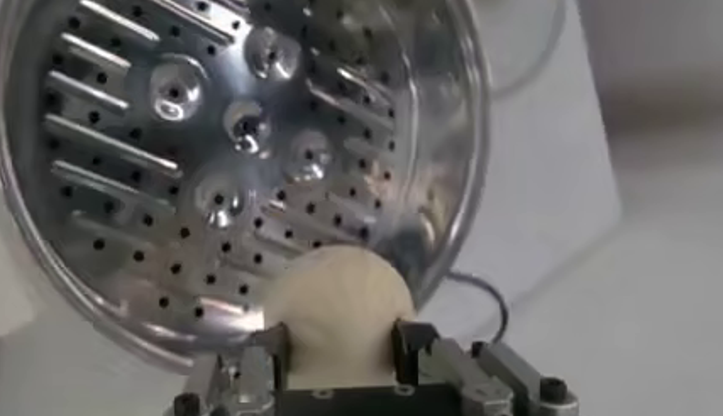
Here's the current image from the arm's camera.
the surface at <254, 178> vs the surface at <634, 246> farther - the surface at <634, 246>
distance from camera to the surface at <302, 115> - 387 mm
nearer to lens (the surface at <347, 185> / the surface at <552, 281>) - the surface at <347, 185>
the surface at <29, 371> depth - 437 mm
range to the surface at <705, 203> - 774 mm
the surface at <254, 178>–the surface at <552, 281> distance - 478 mm
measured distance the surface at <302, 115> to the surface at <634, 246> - 530 mm
